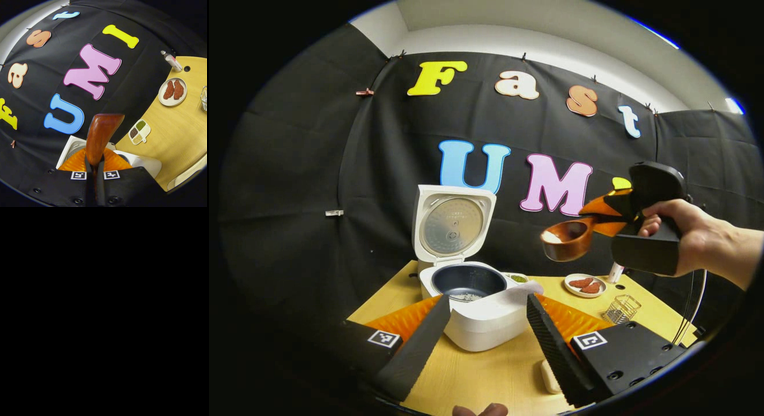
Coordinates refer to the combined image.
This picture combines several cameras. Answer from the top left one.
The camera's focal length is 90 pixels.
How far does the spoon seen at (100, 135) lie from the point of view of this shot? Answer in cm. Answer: 8.4 centimetres
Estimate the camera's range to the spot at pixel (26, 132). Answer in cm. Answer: 50.7 centimetres
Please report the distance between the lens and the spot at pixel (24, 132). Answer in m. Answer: 0.496 metres
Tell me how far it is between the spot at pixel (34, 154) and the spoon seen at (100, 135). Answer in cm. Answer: 84.1 centimetres
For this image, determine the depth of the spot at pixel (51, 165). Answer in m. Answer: 0.534 metres
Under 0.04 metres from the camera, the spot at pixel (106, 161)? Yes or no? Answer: no
